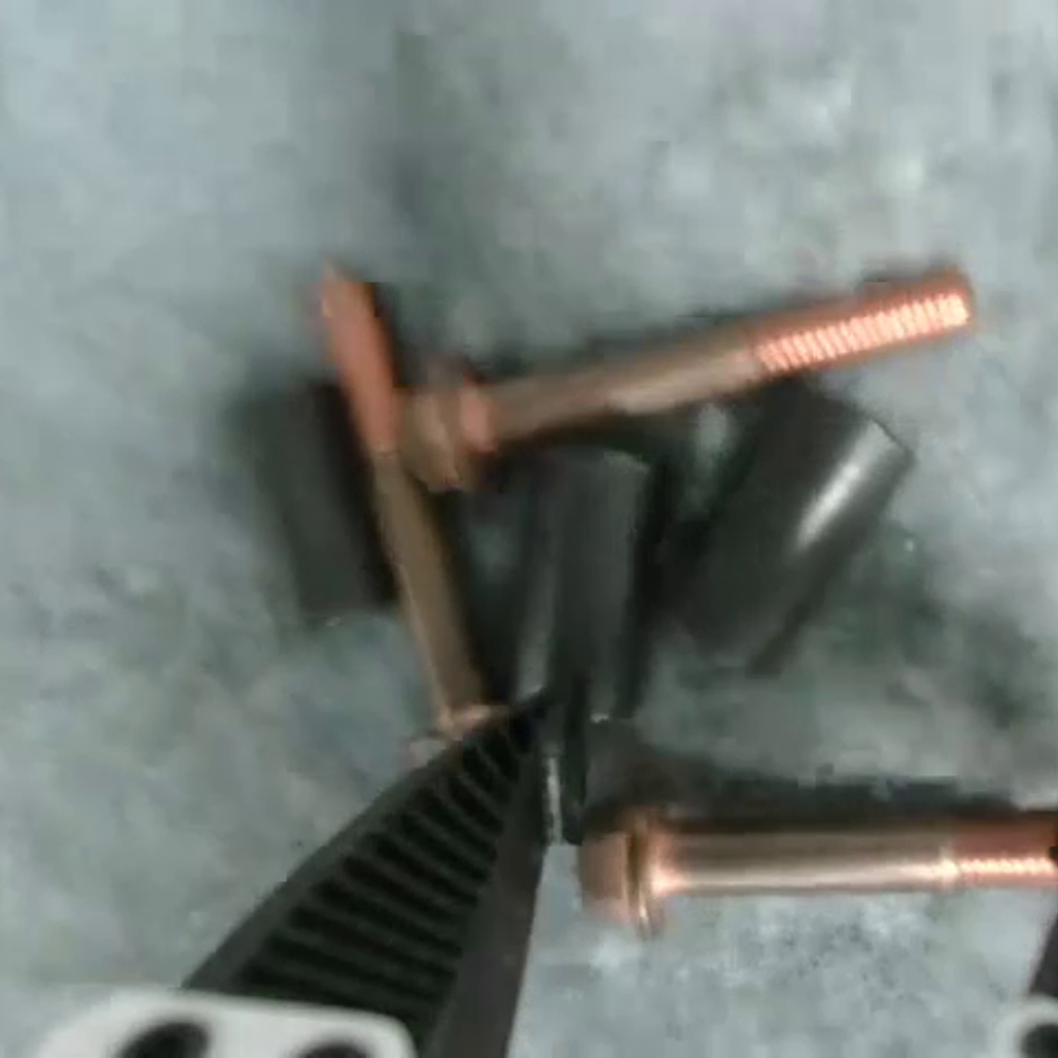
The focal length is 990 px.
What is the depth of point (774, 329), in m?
0.126
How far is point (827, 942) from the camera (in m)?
0.134
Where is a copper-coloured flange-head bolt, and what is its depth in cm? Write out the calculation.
Position in the image: (455, 424)
Endpoints: (401, 447), (973, 318)
Apparent span = √((973 - 401)² + (447 - 318)²) = 586 px
True span ≈ 7.5 cm
Depth = focal length · true span / apparent span = 990 · 7.5 / 586 = 12.7 cm
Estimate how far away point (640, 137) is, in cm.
13.4
